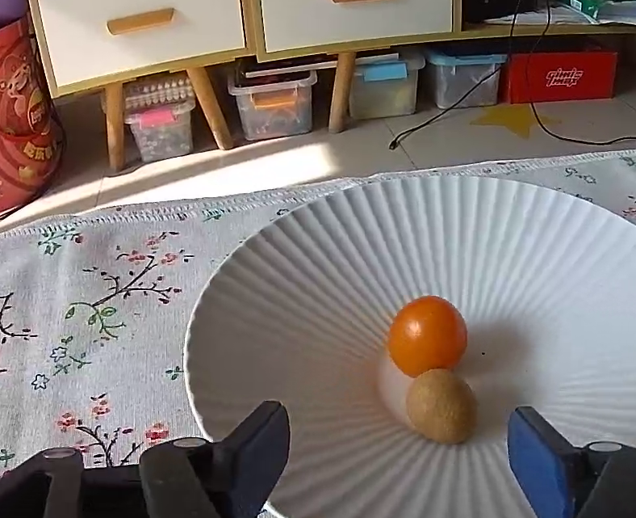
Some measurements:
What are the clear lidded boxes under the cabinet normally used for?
They are normally used for storing and organizing small household items.
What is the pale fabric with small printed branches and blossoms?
It is a tablecloth with a floral pattern.
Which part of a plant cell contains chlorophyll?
The chloroplast
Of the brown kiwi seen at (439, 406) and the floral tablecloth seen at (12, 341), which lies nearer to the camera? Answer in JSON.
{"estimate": "brown kiwi"}
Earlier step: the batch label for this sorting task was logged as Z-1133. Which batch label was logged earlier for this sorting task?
The batch label logged was Z-1133.
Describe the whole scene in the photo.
A white ribbed dish holding a shiny orange round item and a dull brown one sits on a flowery cloth, with dark gripper fingers at the bottom edge. Behind it, a cabinet with white drawers stands on wooden legs above a sunlit tiled floor. Clear storage boxes and a red box are tucked underneath the cabinet.
